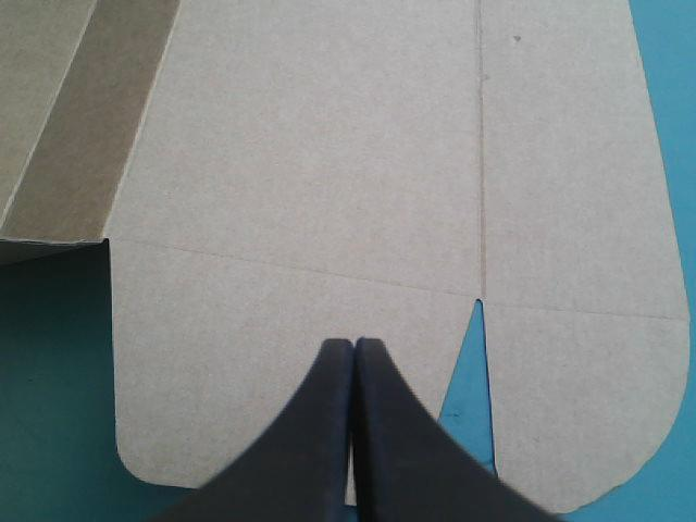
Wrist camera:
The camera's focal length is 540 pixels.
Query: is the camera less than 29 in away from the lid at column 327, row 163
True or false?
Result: true
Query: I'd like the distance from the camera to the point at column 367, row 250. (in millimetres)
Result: 284 mm
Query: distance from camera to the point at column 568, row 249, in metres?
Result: 0.282 m
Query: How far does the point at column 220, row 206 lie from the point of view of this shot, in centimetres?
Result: 29.5 cm
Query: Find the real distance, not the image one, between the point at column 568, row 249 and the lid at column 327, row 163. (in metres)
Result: 0.139 m
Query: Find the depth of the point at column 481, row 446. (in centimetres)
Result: 23.9 cm
